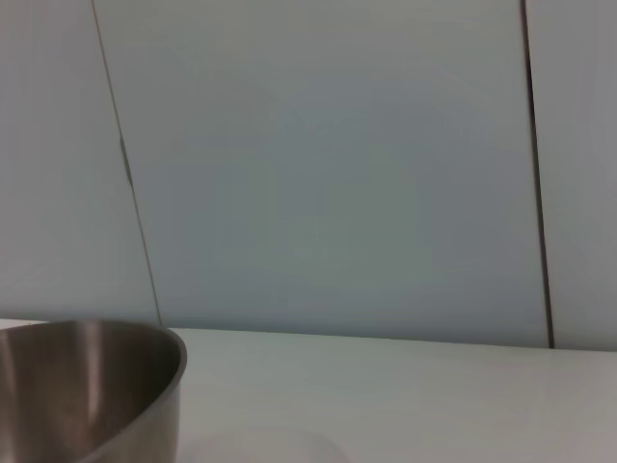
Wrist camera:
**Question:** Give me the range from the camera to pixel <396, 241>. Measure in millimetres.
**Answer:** Around 489 millimetres.

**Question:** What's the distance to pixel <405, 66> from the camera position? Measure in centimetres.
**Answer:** Around 44.6 centimetres.

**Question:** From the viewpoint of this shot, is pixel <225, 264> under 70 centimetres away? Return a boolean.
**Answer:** True

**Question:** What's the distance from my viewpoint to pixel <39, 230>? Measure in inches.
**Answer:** Around 28.0 inches.

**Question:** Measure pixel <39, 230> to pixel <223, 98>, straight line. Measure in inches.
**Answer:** Around 12.9 inches.

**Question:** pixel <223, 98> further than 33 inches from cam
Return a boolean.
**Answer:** False

